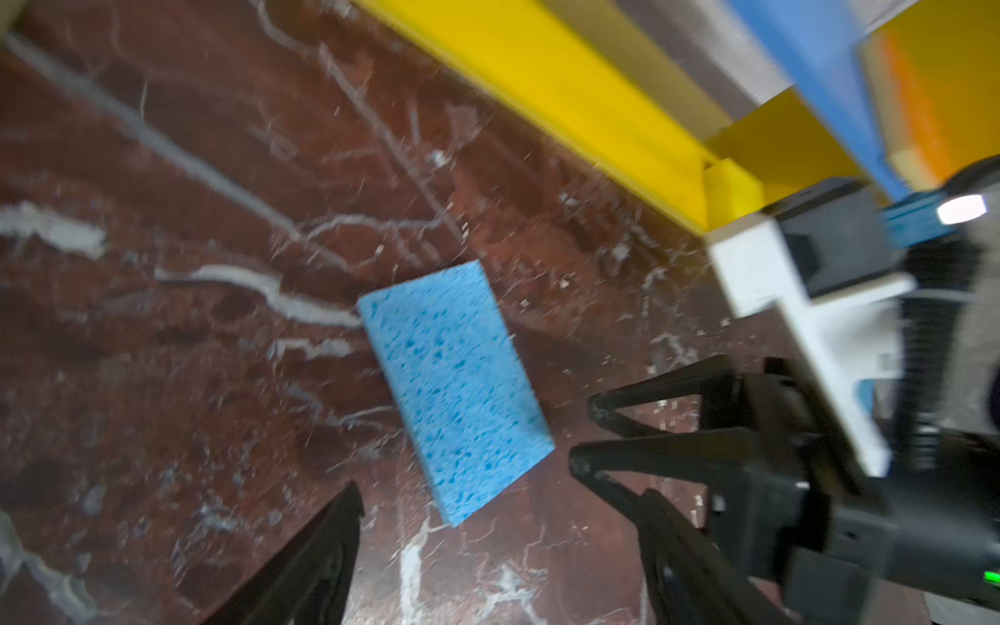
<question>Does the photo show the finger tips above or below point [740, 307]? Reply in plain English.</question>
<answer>In the photo, the finger tips are below point [740, 307].</answer>
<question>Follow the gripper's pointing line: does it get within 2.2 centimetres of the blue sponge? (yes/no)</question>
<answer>no</answer>
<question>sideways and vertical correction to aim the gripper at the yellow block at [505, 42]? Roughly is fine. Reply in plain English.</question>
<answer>Shift it 1 centimetre right and 14 centimetres up.</answer>
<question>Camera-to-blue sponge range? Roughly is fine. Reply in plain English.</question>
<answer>I'd estimate 20 centimetres.</answer>
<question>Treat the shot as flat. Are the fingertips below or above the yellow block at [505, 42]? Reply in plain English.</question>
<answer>In the shot, the fingertips are below the yellow block at [505, 42].</answer>
